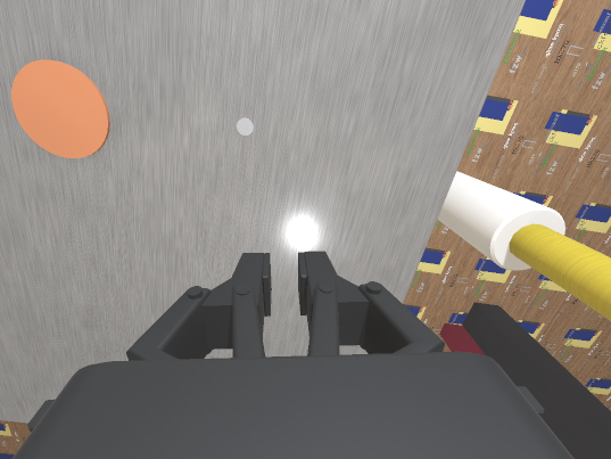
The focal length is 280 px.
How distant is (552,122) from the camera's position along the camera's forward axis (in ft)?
3.652

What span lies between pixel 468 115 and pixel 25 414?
83.9cm

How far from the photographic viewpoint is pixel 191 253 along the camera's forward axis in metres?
0.364

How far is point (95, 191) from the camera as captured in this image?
0.319 metres

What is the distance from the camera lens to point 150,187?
32.2cm

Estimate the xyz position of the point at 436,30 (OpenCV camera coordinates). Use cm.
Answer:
(12.9, -19.9, 27.9)

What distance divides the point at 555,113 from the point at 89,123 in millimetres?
1464

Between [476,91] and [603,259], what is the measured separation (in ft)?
0.659

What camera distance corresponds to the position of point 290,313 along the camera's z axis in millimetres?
418

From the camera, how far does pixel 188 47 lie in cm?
26.5

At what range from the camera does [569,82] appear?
41.59 inches

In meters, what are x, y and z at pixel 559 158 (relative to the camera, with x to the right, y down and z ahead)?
(1.002, -0.284, 1.178)

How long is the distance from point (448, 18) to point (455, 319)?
1.526 m

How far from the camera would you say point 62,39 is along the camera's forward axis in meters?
0.252
